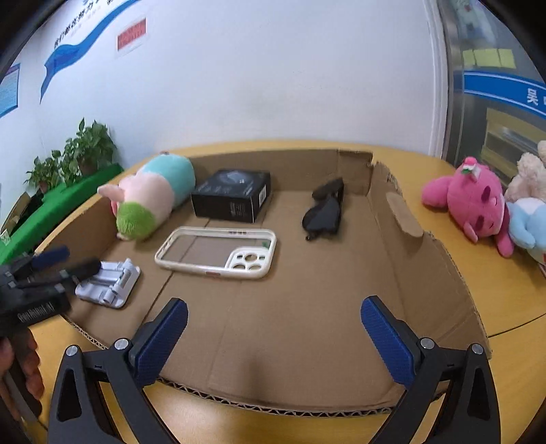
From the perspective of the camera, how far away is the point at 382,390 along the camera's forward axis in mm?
111

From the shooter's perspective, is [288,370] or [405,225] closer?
[288,370]

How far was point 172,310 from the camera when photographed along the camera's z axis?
0.297ft

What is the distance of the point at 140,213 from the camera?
0.242m

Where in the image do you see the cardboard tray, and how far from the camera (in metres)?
(427,273), 0.143 metres

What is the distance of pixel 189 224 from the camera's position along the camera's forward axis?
30.9cm

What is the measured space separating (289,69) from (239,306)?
0.814 meters

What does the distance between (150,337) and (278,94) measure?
0.851 meters

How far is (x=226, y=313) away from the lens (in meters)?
0.184

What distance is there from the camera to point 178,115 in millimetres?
776

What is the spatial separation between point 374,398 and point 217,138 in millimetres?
965

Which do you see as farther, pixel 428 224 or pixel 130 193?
pixel 428 224

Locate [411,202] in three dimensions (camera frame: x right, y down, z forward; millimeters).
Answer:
(271, -68, 342)

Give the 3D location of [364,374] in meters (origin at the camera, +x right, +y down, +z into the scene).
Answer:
(0.072, 0.107, 0.125)

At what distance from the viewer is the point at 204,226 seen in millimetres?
303

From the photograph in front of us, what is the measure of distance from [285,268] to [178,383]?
6.23 inches

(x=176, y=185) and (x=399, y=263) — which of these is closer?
(x=399, y=263)

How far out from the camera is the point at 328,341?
15.5cm
